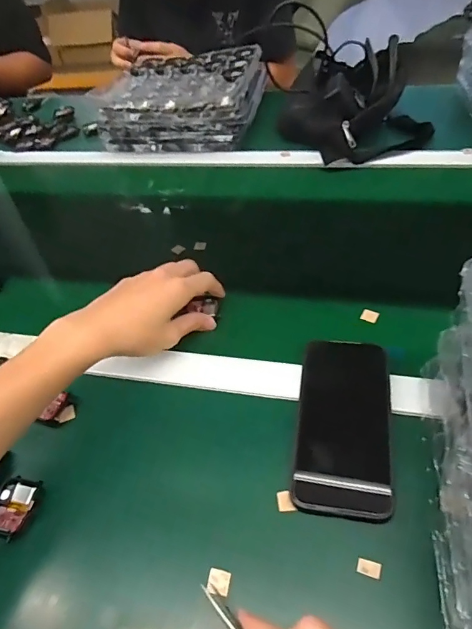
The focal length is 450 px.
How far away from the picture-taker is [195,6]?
1.07 m

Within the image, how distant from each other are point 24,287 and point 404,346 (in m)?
0.87

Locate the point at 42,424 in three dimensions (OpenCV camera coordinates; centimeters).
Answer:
(-18.2, 10.3, 42.0)

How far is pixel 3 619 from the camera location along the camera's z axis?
35.9 cm

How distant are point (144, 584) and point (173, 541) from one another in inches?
1.73

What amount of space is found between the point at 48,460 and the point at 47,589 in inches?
4.19

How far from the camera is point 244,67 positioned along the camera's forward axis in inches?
32.43

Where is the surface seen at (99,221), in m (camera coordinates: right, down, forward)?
(-0.294, -0.201, 0.963)

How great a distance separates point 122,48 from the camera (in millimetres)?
990

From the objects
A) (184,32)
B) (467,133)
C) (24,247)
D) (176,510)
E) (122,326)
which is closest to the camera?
(122,326)

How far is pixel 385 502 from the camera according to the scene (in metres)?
0.34

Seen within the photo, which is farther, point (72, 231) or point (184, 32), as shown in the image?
point (184, 32)

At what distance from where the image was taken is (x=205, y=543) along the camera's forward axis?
0.45 meters

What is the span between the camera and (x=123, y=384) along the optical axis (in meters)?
0.45

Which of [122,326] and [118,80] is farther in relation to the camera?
[118,80]

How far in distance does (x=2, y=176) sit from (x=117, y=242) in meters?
0.26

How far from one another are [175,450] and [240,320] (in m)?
0.16

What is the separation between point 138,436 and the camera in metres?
0.45

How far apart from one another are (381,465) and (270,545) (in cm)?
16.3

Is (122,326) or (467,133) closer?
(122,326)

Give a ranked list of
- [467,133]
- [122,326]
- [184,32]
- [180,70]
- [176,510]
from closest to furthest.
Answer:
[122,326] < [176,510] < [467,133] < [180,70] < [184,32]

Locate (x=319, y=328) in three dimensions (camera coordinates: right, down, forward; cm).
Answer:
(9.4, 1.6, 50.3)

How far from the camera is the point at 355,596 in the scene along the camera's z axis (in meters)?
0.40
